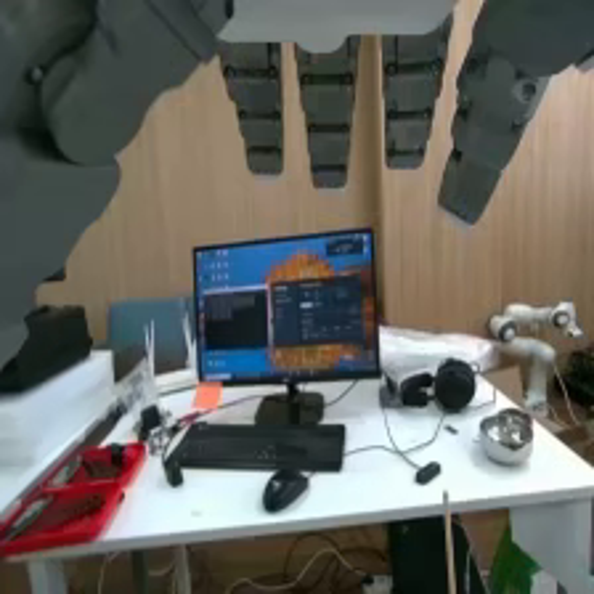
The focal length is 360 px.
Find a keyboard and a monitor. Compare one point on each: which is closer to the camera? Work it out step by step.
Keyboard: at (319, 449), depth ≈ 88.1 cm
Monitor: at (293, 311), depth ≈ 106.0 cm
Comparison: 88.1 < 106.0
Answer: keyboard
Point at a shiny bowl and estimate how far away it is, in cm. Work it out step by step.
Pixel: (505, 436)
Edges: (481, 437), (531, 437)
Span in pixels = 531 − 481 = 50 px
Physical span ≈ 11.0 cm
Depth = focal length × physical span ÷ span in pixels = 360 × 11.0 ÷ 50 = 79.2 cm
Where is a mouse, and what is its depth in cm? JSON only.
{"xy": [285, 486], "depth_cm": 74.5}
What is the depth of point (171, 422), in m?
1.099
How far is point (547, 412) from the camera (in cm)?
247.2
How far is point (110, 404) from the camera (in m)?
1.287
